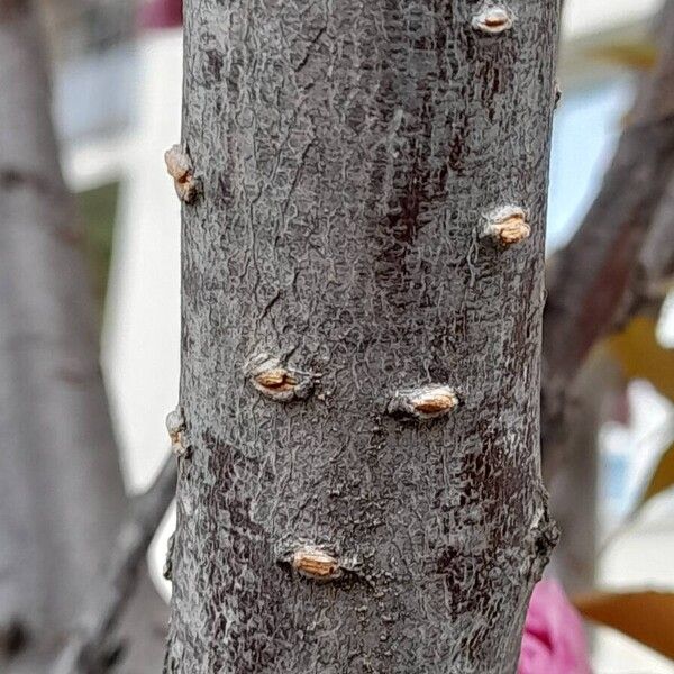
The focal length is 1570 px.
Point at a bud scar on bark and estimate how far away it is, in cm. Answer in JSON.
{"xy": [424, 401], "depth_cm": 23.5}
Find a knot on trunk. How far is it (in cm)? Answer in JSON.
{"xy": [542, 538], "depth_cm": 25.5}
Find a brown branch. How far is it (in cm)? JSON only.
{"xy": [118, 577], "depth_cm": 34.6}
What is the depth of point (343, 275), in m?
0.231
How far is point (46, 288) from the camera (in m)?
0.434
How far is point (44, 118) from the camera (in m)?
0.447
